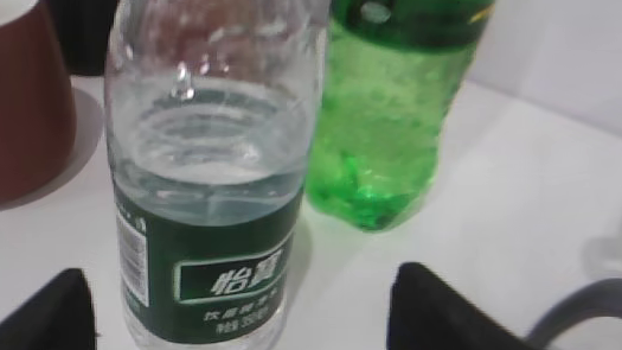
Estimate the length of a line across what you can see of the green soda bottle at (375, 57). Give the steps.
Real size ≈ 5.3 cm
Edge pixels: (329, 43), (460, 85)
Apparent size = sqrt((460 - 329)^2 + (85 - 43)^2) = 138 px
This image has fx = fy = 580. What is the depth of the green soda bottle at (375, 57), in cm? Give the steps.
Distance from the camera = focal length * real size / apparent size = 580 * 5.3 / 138 = 22.3 cm
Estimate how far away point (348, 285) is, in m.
0.230
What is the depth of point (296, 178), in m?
0.154
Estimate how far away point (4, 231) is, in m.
0.239
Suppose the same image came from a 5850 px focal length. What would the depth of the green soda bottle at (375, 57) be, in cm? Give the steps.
Distance from the camera = focal length * real size / apparent size = 5850 * 5.3 / 138 = 224.7 cm
